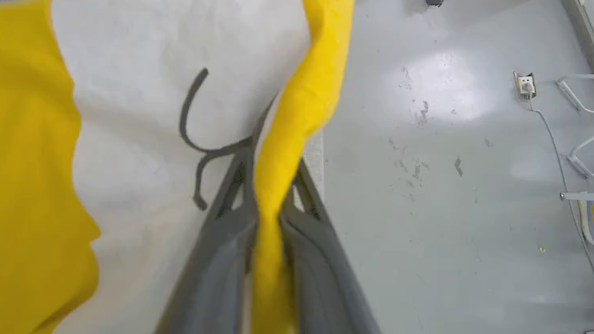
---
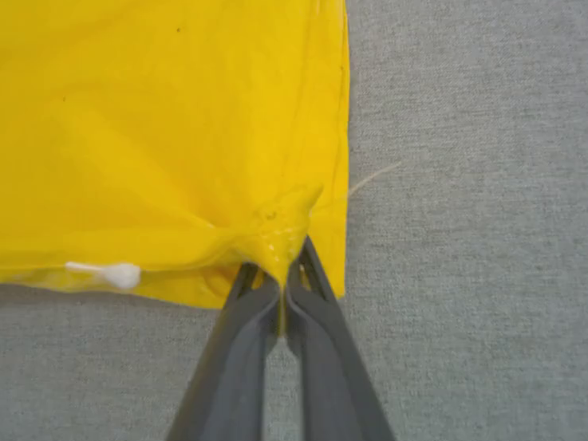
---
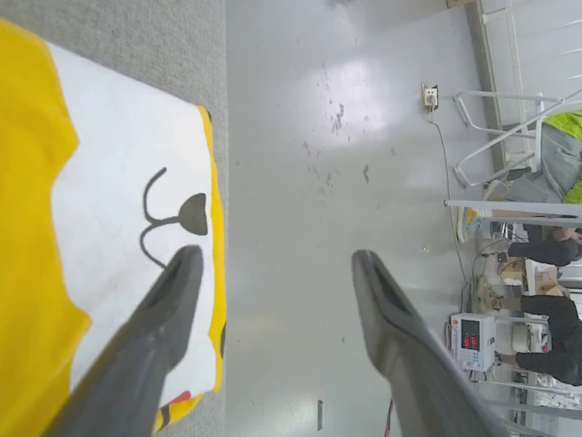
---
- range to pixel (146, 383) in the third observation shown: 0.07 m
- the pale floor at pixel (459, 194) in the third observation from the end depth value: 1.15 m
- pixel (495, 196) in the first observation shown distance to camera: 1.28 m
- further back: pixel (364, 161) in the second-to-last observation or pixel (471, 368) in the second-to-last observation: pixel (364, 161) in the second-to-last observation
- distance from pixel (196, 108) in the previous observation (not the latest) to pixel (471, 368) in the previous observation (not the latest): 0.14 m
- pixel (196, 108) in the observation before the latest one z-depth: 0.17 m
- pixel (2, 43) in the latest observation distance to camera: 0.12 m
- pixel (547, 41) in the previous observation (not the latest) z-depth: 0.16 m
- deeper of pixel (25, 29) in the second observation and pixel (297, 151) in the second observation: pixel (25, 29) in the second observation
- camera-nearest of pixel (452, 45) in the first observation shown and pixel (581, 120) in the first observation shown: pixel (452, 45) in the first observation shown
